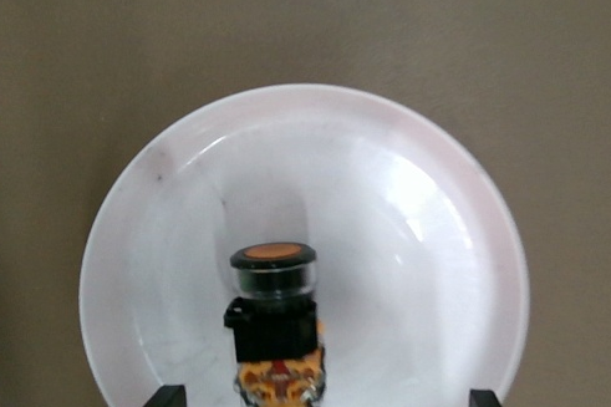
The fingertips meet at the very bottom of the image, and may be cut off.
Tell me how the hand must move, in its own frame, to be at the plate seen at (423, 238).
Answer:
right: 3.6 cm; up: 5.0 cm; forward: 4.6 cm
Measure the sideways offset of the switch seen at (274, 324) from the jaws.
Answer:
left: 2.3 cm
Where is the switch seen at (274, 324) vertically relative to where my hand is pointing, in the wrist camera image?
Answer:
up: 2.0 cm
